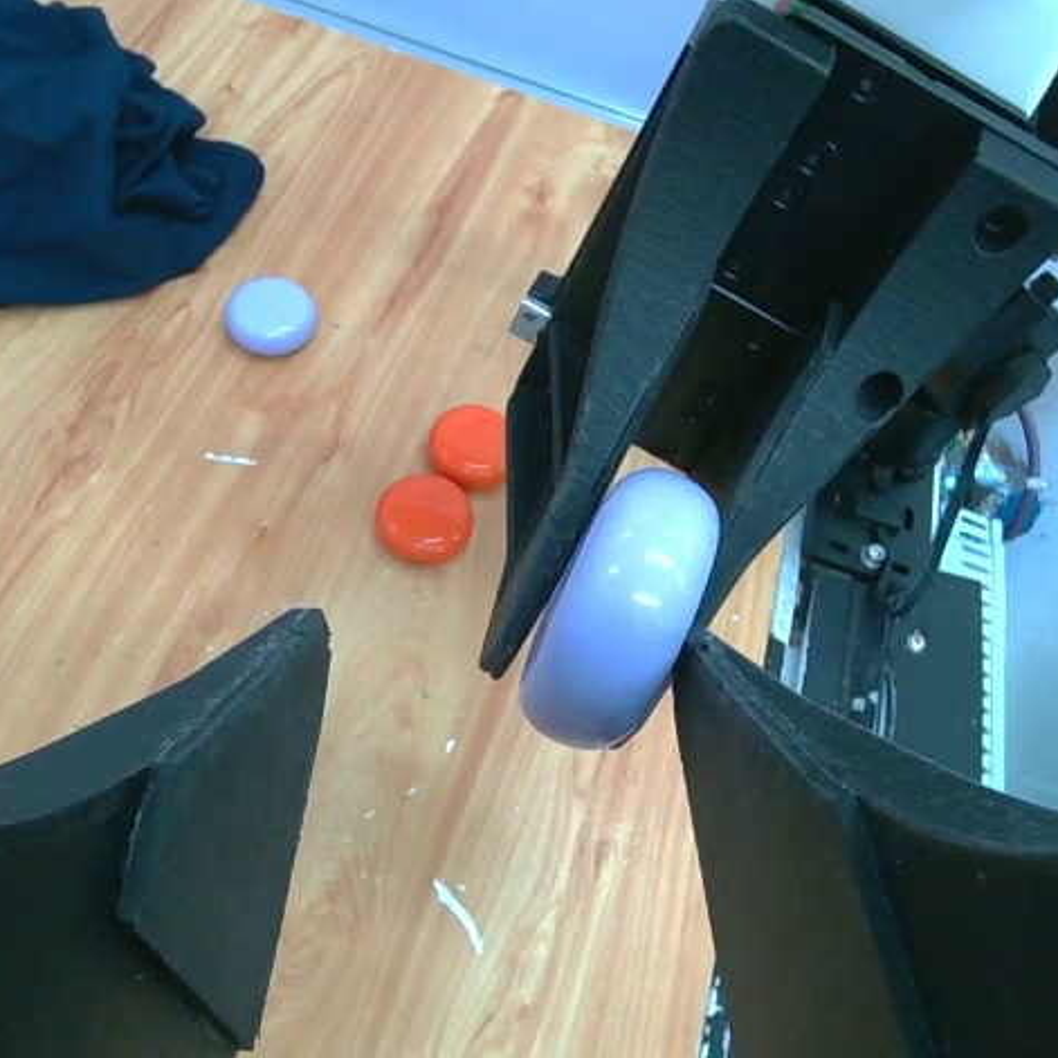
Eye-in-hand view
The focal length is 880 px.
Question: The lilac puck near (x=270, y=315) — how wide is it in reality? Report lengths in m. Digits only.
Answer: 0.050

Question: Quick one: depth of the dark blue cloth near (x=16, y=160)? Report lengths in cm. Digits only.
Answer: 44.3

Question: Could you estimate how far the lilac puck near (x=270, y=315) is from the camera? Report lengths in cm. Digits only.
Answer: 48.2

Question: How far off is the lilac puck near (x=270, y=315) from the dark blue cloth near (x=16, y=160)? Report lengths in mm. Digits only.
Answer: 145

